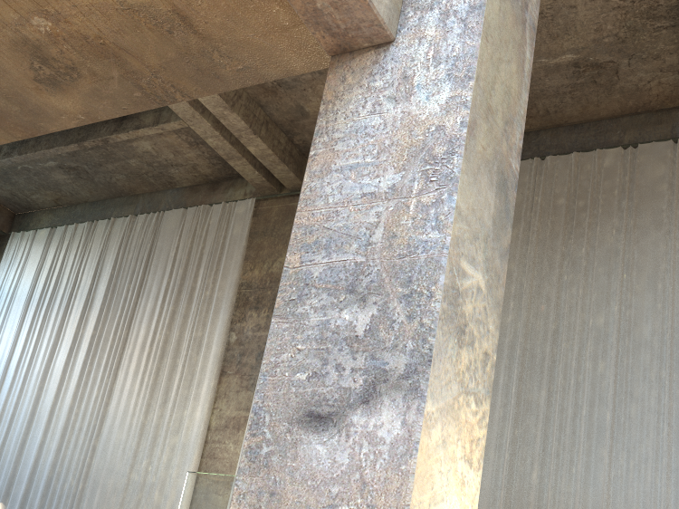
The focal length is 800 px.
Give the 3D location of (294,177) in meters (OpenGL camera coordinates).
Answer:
(-0.86, 1.46, -15.51)

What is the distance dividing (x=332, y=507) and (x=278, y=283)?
12498mm

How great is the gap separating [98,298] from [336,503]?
15538mm

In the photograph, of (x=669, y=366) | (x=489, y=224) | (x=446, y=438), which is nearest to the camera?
(x=446, y=438)

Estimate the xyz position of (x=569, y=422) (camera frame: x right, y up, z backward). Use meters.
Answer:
(3.20, -2.33, -10.93)

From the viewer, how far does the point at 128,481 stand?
564 inches

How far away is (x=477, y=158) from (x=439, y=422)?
1.09 m

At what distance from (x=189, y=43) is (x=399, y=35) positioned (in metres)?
1.58

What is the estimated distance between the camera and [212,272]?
51.9 ft

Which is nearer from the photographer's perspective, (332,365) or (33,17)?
(332,365)

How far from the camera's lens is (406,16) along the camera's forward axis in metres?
3.60

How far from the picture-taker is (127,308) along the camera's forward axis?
1658 cm

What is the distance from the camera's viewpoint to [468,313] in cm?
304

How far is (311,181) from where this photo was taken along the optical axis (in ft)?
11.2

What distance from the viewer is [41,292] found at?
18.3m

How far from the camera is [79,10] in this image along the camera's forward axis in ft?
15.0

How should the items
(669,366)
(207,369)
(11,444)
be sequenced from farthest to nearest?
(11,444) → (207,369) → (669,366)

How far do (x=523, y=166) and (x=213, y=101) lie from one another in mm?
5302

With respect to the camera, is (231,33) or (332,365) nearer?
(332,365)

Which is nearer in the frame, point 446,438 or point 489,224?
point 446,438

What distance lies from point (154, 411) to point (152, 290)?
277cm

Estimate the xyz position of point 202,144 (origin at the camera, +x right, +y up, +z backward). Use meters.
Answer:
(-2.73, 2.16, -16.11)

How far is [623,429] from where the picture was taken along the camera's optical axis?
1056 centimetres
